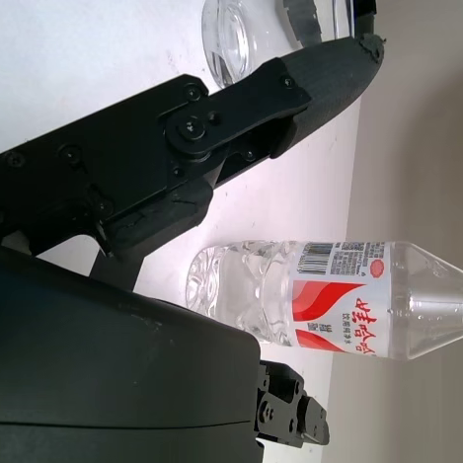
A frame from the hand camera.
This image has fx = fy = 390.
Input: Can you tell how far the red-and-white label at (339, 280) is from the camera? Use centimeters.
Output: ~19.0 centimeters
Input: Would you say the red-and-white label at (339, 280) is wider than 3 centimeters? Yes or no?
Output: yes
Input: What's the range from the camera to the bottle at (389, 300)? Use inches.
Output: ~7.0 inches
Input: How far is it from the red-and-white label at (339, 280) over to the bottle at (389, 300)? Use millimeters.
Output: ~25 millimeters
